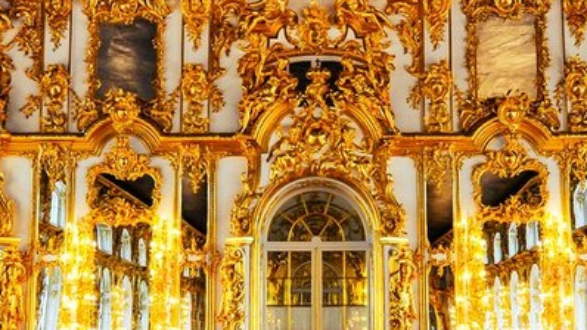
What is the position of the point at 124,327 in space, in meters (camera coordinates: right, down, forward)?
(-2.40, 2.32, 12.08)

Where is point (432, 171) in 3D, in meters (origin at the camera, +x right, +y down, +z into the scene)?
(2.02, 0.10, 12.31)

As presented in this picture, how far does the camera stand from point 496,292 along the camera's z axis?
1192cm

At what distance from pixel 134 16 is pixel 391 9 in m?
3.82

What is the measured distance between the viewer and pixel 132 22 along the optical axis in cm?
1285

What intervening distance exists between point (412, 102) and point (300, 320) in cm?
365

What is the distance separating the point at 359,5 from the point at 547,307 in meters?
5.19

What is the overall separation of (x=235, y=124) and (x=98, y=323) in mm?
3480

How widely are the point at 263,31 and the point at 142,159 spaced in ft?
8.53

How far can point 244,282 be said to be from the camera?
12.1m

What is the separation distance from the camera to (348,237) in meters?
12.7

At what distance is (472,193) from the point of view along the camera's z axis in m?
12.2

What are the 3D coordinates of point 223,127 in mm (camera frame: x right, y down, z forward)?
(-1026, -546, 12594)

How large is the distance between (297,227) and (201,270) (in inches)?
62.9

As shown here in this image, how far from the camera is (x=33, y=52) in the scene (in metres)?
12.8

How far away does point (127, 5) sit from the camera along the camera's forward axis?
1285cm

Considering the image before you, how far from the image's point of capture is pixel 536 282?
12.1 metres

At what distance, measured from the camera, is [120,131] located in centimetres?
1241
